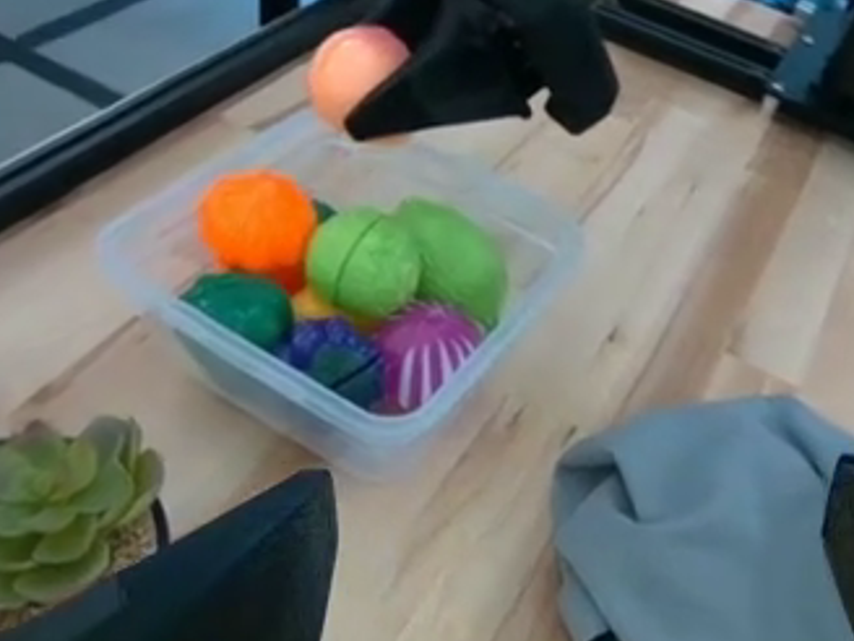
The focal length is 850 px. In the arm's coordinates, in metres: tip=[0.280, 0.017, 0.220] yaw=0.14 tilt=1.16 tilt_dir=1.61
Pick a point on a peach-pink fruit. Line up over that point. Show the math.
Peach-pink fruit: pixel (352, 71)
Spot straight below the gripper: below the image
Error right in the image ≈ -0.054 m
Error up in the image ≈ 0.284 m
Image right, in the arm's axes = (cos(yaw), sin(yaw)) = (cos(0.14), sin(0.14)) = (0.990, 0.140)
Image up, in the arm's axes = (-sin(yaw), cos(yaw)) = (-0.140, 0.990)
Move = error right × image right + error up × image up = -0.054 × (0.990, 0.140) + 0.284 × (-0.140, 0.990) = (-0.093, 0.274) m
New position = tip + move = (0.280, 0.017) + (-0.093, 0.274) = (0.187, 0.291) m
Length of the move = √((-0.093)² + 0.274²) = 0.289 m
Already lined up (within 0.02 m)? 0.289 ≥ 0.02, so no
